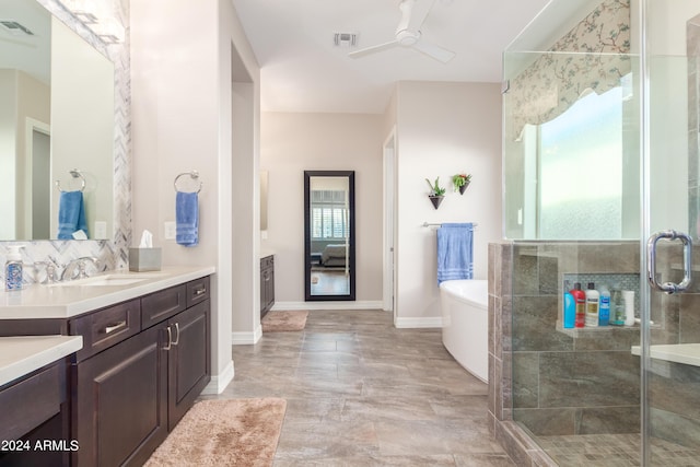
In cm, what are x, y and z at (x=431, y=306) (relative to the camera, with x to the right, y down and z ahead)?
(95, 86, 423)

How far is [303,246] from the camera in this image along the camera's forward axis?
525cm

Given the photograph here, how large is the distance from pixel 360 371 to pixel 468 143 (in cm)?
289

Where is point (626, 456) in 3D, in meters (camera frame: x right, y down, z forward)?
(1.17, 0.95, 1.53)

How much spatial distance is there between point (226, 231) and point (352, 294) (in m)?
2.97

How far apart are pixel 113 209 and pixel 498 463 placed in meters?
2.57

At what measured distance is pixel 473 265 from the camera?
165 inches

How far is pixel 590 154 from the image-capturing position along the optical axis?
1.85 meters

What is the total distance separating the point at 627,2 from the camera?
7.19ft

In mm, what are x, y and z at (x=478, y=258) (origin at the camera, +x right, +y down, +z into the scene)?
(1540, 301, 4336)

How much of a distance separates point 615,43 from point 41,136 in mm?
3084

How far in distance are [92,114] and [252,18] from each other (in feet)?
5.28

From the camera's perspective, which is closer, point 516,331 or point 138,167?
point 516,331

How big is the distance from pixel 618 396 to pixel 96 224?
2894 millimetres

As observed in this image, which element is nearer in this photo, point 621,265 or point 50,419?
point 50,419

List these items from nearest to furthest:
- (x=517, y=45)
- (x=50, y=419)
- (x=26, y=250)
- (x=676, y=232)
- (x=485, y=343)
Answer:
(x=50, y=419) < (x=676, y=232) < (x=26, y=250) < (x=517, y=45) < (x=485, y=343)

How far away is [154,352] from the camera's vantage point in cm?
168

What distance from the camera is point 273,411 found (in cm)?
221

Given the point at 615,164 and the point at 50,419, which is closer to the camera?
the point at 50,419

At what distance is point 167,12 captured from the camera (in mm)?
2432

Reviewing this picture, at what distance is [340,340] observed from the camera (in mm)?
3701

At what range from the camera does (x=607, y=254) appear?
1.79m

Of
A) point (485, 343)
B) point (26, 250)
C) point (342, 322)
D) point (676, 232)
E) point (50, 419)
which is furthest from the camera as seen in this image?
point (342, 322)
